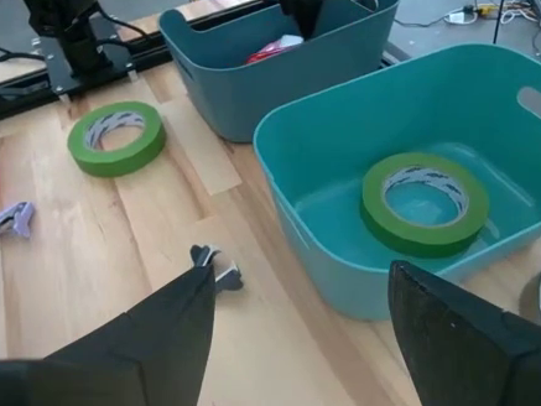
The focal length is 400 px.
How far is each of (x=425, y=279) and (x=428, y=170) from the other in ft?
1.179

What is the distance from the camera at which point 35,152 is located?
535mm

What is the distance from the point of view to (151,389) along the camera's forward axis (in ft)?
0.198

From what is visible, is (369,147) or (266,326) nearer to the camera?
(266,326)

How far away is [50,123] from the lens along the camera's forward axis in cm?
57.5

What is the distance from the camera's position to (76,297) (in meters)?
0.387

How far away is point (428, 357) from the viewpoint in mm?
84

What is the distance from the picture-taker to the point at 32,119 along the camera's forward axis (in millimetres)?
585

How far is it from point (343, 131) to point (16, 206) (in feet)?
1.228

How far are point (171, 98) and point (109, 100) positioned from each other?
0.097 meters

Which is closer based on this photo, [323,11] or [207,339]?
[207,339]

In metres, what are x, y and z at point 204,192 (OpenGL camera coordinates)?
(-0.075, 0.012, -0.461)

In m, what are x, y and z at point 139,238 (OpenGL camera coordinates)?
(-0.140, -0.038, -0.427)

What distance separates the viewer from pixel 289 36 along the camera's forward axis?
0.596m

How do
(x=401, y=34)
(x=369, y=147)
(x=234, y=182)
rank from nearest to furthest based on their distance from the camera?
(x=369, y=147)
(x=234, y=182)
(x=401, y=34)

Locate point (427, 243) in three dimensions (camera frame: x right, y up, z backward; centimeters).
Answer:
(14.3, -3.7, -36.4)

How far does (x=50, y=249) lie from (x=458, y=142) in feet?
1.541

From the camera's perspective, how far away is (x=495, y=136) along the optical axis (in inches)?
16.63

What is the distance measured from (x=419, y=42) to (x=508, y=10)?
1.991 feet

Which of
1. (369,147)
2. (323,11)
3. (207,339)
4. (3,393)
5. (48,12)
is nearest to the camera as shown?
(3,393)

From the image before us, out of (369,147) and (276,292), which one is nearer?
(276,292)

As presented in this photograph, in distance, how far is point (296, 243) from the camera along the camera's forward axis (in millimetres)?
337

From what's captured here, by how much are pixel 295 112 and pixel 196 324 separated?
11.79 inches
